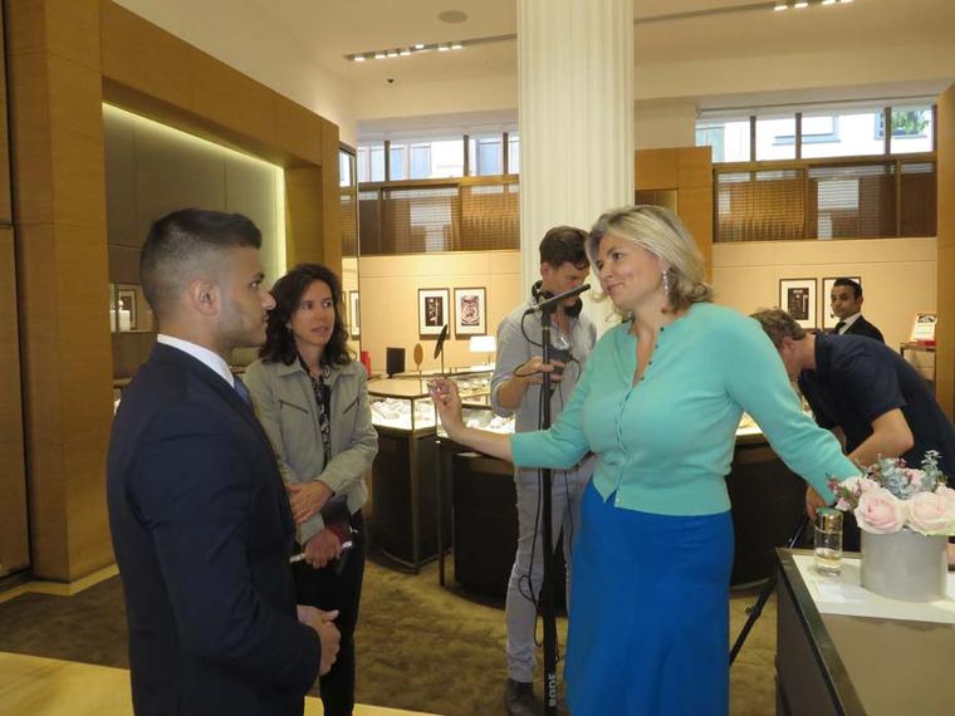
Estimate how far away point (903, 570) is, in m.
1.570
